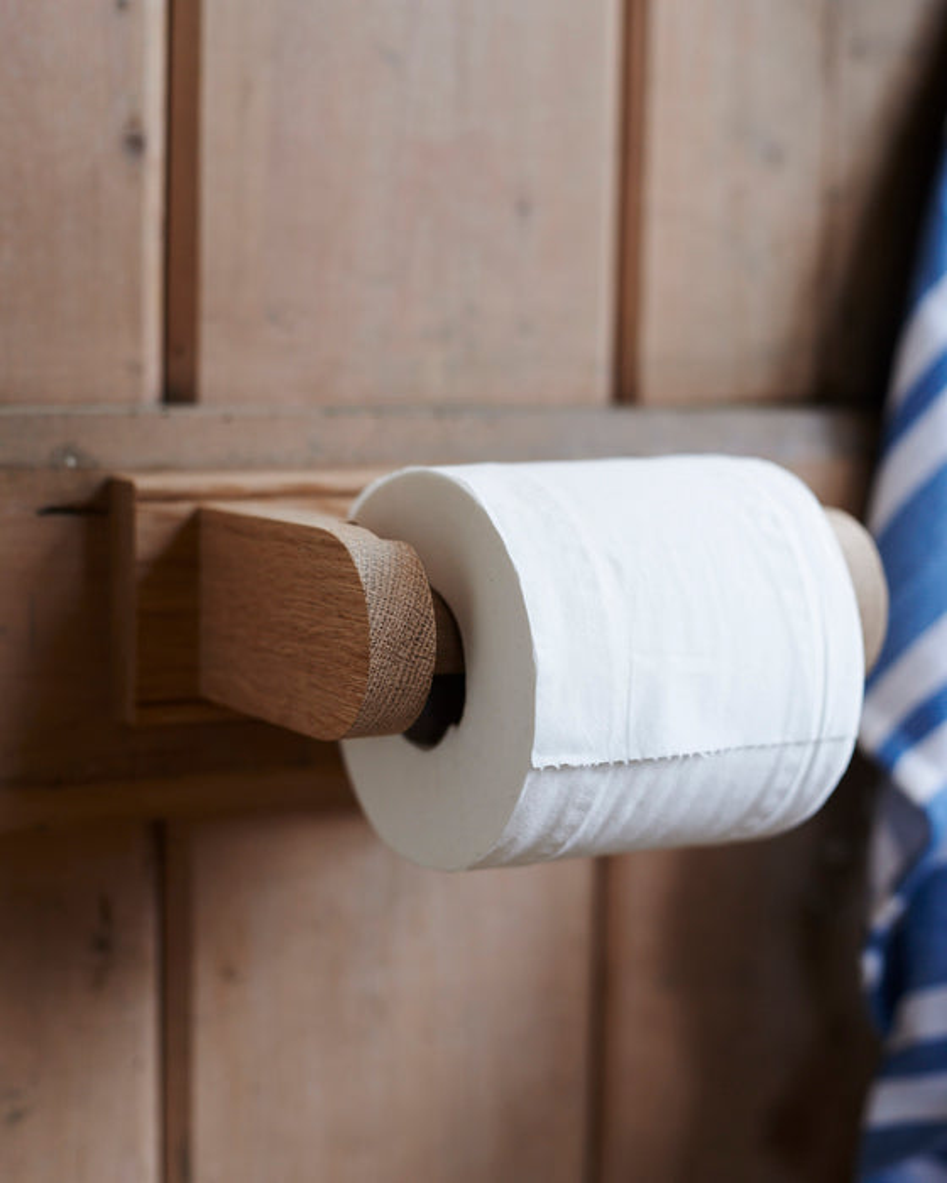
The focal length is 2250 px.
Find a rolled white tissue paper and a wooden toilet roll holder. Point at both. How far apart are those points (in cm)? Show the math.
Rolled white tissue paper: pixel (618, 659), depth: about 55.5 cm
Wooden toilet roll holder: pixel (301, 607), depth: about 57.1 cm
Gap in the image plane: about 8.0 cm
Depth gap = 57.1 - 55.5 = 1.6 cm
Distance = sqrt(gap in the image plane^2 + depth gap^2) = sqrt(8.0^2 + 1.6^2) = 8.2 cm
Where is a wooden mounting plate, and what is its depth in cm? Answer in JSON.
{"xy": [175, 577], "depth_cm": 63.2}
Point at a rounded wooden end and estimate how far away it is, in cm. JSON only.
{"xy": [394, 634], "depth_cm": 54.4}
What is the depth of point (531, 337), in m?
0.735
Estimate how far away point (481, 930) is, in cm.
74.4
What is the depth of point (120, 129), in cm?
65.0
